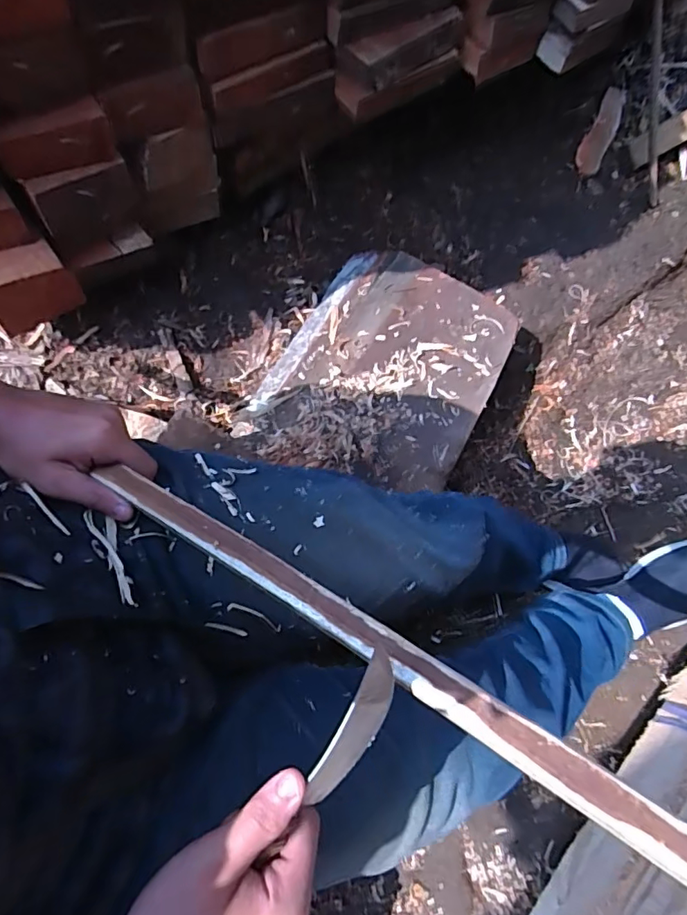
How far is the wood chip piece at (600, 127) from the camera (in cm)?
115.3
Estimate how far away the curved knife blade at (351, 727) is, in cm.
25.9
